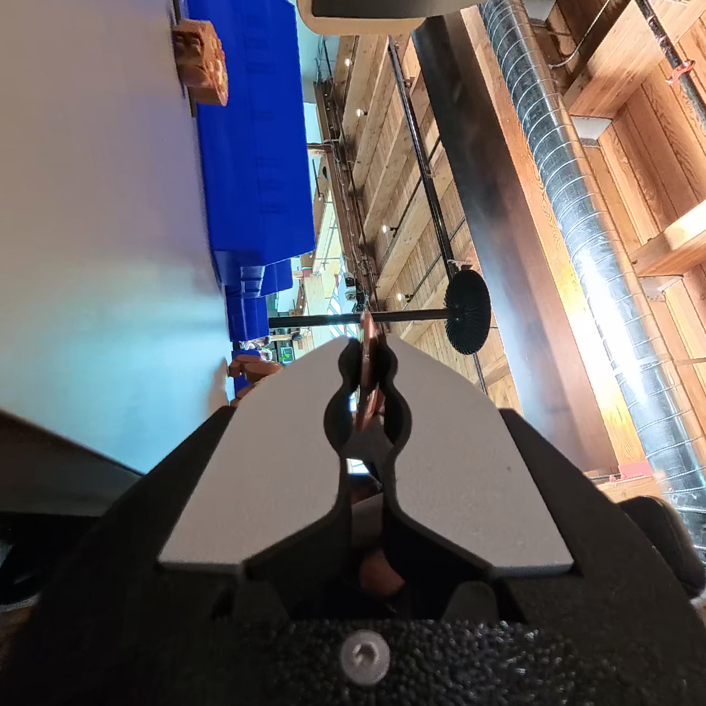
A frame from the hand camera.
what is distance of pixel (526,150) to the camera
=> 295.5 centimetres.
How much depth separates pixel (344,365) from pixel (516,181)?
=> 289.4 centimetres.
what depth is pixel (165,37) at
=> 21.2 centimetres.
